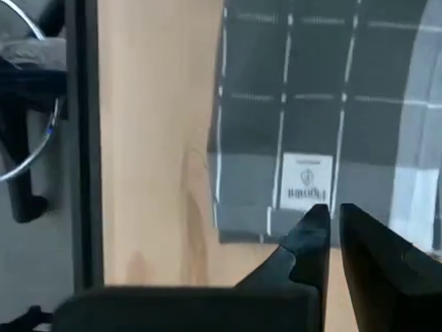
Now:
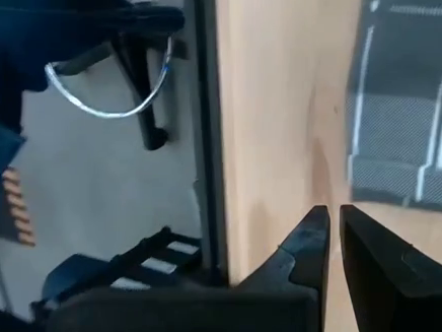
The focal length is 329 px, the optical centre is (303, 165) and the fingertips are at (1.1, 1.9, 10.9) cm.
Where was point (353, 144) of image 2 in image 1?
[216, 194]
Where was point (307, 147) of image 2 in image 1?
[181, 200]
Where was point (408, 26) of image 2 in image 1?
[247, 106]
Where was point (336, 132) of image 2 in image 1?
[204, 186]
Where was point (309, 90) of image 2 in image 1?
[182, 153]
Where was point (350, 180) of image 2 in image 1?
[216, 224]
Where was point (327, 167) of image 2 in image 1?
[201, 216]
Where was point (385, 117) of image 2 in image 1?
[239, 171]
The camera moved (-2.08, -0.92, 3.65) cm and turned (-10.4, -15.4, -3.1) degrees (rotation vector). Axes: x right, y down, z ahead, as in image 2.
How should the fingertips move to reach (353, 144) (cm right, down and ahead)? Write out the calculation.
In image 1: (216, 194)
Lens distortion: small
Without the rotation = (216, 194) rotated by (10.4, 15.4, 3.1) degrees = (307, 132)
Shift in x = 307 - 353 = -46 px
Pixels from centre = 307 - 303 = 4 px
Depth = (focal length × move right - pixels from centre × move ahead) / shift = (329 × (-2.08) - 4 × 3.65) / (-46) = (-684.32 - 14.6) / (-46) = -698.92 / (-46) = 15.2 cm
Right of the camera = (x - centre x) × depth / focal length = (353 - 303) × 15.2 / 329 = 2.3 cm
Down from the camera = (y - centre y) × depth / focal length = (144 - 165) × 15.2 / 329 = -1.0 cm
From the fingertips = (right, down, depth) - fingertips = (2.3, -1.0, 15.2) - (1.1, 1.9, 10.9) = (1.2, -2.9, 4.3) cm
Would closing now pinch that exact spot? no
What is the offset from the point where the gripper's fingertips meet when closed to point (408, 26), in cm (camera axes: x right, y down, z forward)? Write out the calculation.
In image 1: (247, 106)
Lens distortion: small
Without the rotation = (247, 106) rotated by (10.4, 15.4, 3.1) degrees = (341, 41)
Shift in x = 341 - 408 = -67 px
Pixels from centre = 341 - 303 = 38 px
Depth = (focal length × move right - pixels from centre × move ahead) / shift = (329 × (-2.08) - 38 × 3.65) / (-67) = (-684.32 - 138.7) / (-67) = -823.02 / (-67) = 12.3 cm
Right of the camera = (x - centre x) × depth / focal length = (408 - 303) × 12.3 / 329 = 3.9 cm
Down from the camera = (y - centre y) × depth / focal length = (26 - 165) × 12.3 / 329 = -5.2 cm
From the fingertips = (right, down, depth) - fingertips = (3.9, -5.2, 12.3) - (1.1, 1.9, 10.9) = (2.8, -7.1, 1.4) cm
Would closing now pinch that exact spot? no
